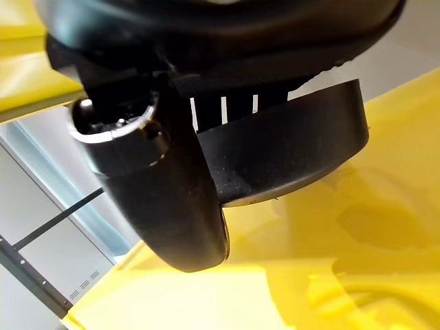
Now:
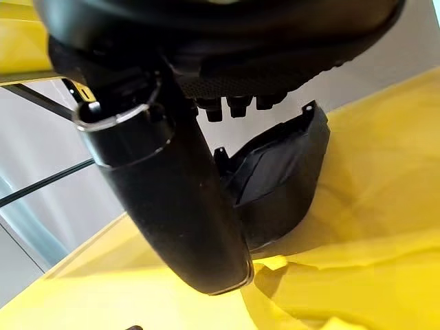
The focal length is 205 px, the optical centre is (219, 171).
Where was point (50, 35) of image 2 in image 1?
on the gripper
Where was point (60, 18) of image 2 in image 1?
on the gripper
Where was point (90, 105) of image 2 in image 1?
on the gripper
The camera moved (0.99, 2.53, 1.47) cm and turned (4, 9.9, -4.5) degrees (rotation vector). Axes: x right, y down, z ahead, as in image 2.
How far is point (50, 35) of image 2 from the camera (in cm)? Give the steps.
Same point in image 1: it moves with the camera, so can't triangulate
Estimated depth: about 5.0 cm
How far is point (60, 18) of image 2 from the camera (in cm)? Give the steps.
Same point in image 1: it moves with the camera, so can't triangulate
Estimated depth: about 4.5 cm
